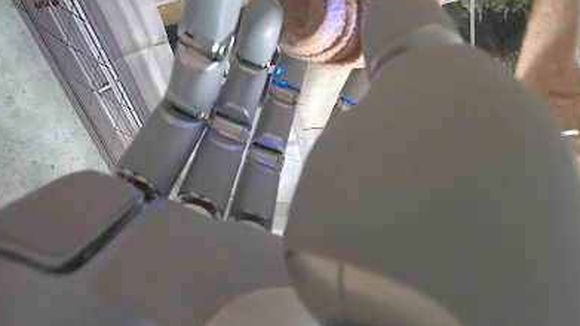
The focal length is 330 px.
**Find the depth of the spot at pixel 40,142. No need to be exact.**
The range from the camera to the spot at pixel 40,142 is 23 in.

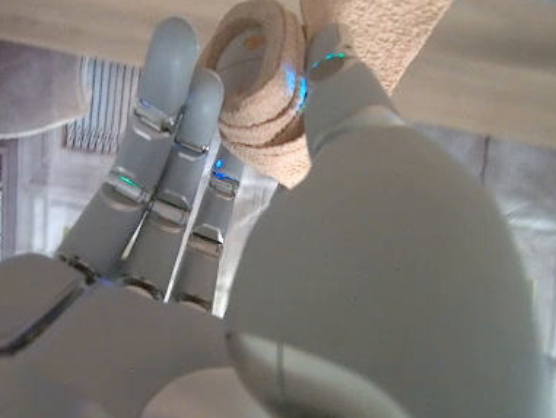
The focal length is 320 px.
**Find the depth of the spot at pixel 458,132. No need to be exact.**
The range from the camera to the spot at pixel 458,132 is 21 in.

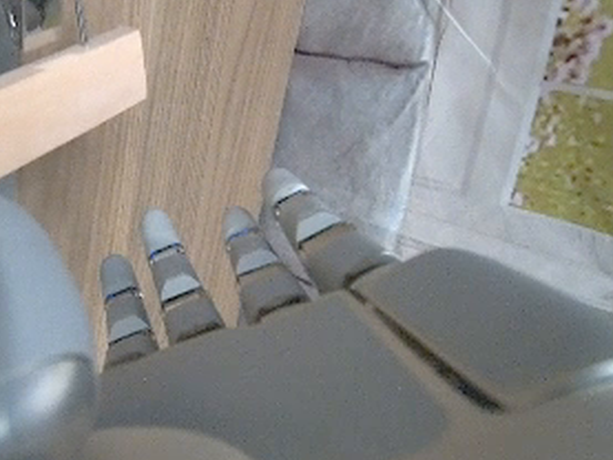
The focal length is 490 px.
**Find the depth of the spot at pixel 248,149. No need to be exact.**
The range from the camera to the spot at pixel 248,149 is 17 in.

